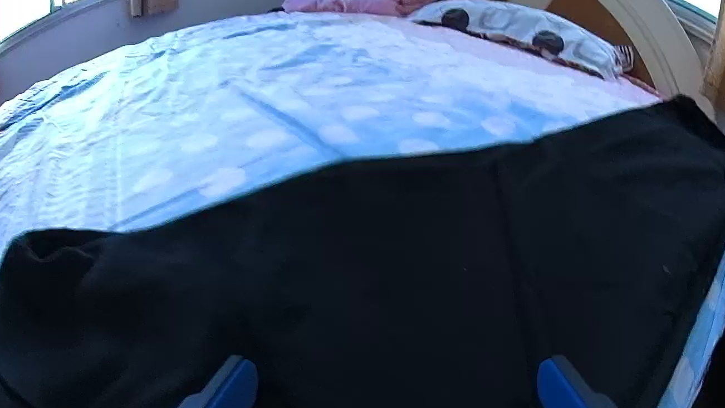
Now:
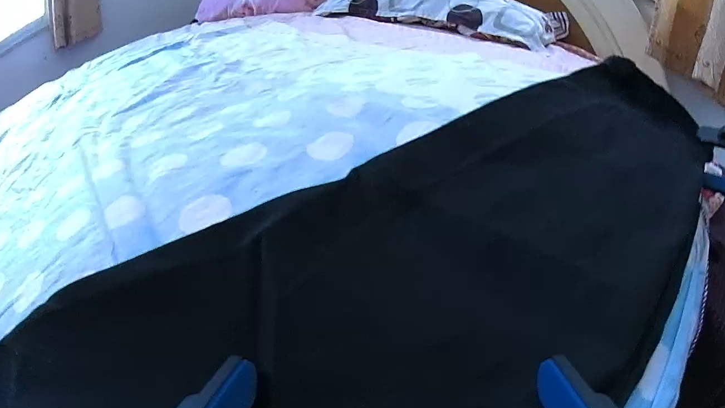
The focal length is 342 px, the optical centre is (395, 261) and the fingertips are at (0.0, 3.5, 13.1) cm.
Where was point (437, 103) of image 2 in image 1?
[562, 111]
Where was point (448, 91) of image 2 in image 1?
[565, 104]
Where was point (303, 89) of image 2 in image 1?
[447, 82]
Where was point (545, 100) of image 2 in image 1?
[632, 122]
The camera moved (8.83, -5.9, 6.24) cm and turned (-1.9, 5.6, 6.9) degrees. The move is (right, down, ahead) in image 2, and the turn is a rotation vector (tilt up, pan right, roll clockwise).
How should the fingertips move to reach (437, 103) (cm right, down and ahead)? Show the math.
In image 1: (562, 111)
Lens distortion: too large to triangulate
Depth ~ 24.2 cm
Right of the camera ~ 3.2 cm
Down from the camera ~ -12.2 cm
Offset = (right, down, depth) - fingertips = (3.2, -12.2, 24.2) - (0.0, 3.5, 13.1) = (3.2, -15.7, 11.1) cm
Between the fingers? no
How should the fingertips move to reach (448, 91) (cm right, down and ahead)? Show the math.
In image 1: (565, 104)
Lens distortion: too large to triangulate
Depth ~ 26.2 cm
Right of the camera ~ 4.5 cm
Down from the camera ~ -14.4 cm
Offset = (right, down, depth) - fingertips = (4.5, -14.4, 26.2) - (0.0, 3.5, 13.1) = (4.5, -17.9, 13.1) cm
Between the fingers? no
